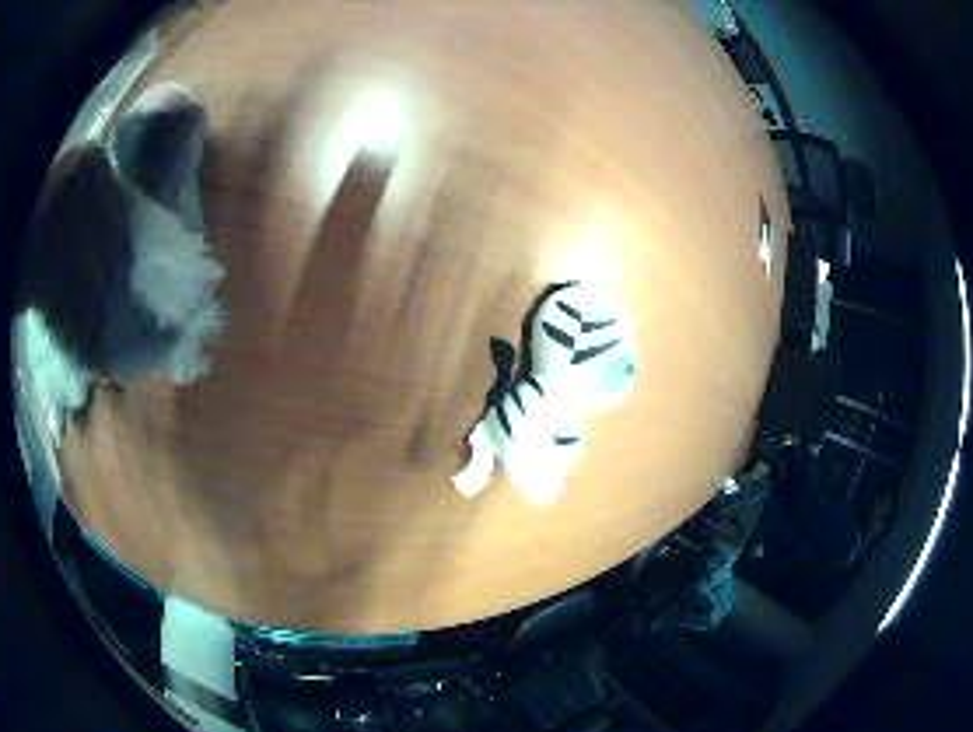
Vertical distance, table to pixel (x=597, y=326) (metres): 0.040
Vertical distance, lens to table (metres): 0.121
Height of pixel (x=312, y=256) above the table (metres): 0.000
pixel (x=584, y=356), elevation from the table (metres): 0.042
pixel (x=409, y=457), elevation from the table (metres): 0.000
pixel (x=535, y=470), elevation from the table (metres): 0.046
